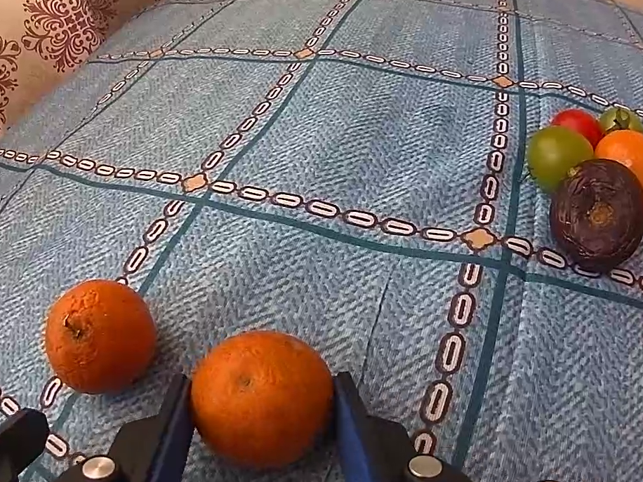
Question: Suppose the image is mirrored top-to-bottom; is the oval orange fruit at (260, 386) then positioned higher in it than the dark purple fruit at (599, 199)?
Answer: yes

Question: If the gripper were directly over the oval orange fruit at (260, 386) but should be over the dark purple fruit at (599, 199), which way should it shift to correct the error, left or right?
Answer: right

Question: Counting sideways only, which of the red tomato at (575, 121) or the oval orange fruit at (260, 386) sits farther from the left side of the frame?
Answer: the red tomato

